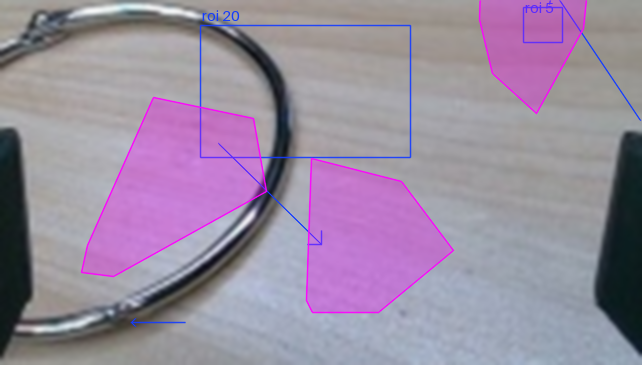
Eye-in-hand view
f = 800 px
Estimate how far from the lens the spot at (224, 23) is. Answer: 17.9 cm
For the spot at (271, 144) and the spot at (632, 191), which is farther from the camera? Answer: the spot at (271, 144)
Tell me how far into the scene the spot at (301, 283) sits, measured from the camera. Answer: 14.2 cm
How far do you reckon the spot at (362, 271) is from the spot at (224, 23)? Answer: 7.0 cm
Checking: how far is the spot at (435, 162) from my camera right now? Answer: 15.4 cm
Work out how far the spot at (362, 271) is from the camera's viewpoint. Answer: 14.2 cm
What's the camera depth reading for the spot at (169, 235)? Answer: 15.0 cm
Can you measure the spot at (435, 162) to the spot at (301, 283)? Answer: 3.6 cm
